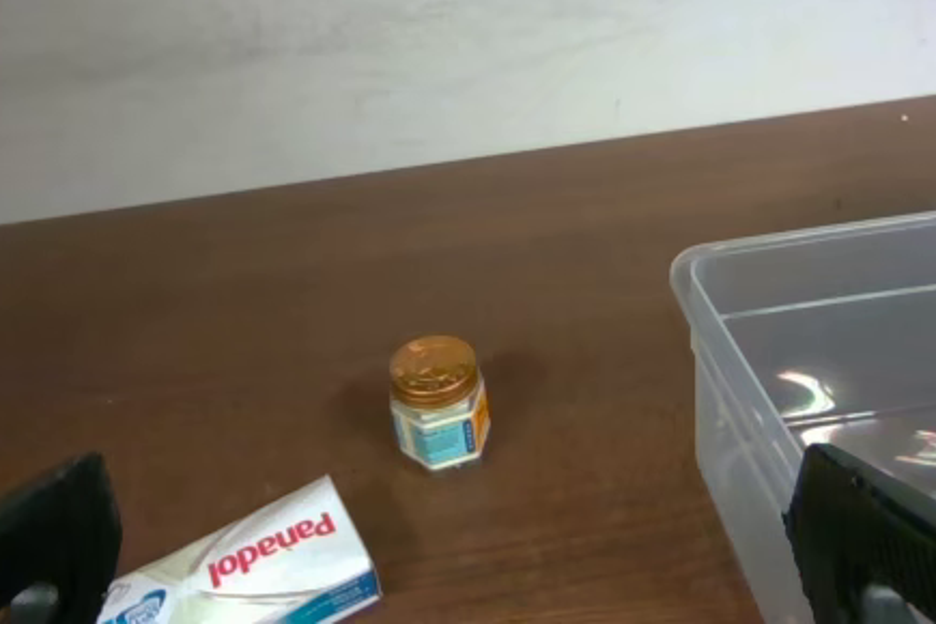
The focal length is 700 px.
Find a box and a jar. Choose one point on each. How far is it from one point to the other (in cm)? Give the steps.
Box: at (924, 341), depth ≈ 29.7 cm
Jar: at (442, 420), depth ≈ 30.8 cm
Offset in the image plane ≈ 21.0 cm
Depth offset = 30.8 - 29.7 = 1.1 cm
Distance = √(offset in the image plane² + depth offset²) = √(21.0² + 1.1²) = 21.0 cm
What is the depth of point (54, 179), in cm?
64.0
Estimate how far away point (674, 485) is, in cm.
29.8
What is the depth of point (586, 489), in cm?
30.2
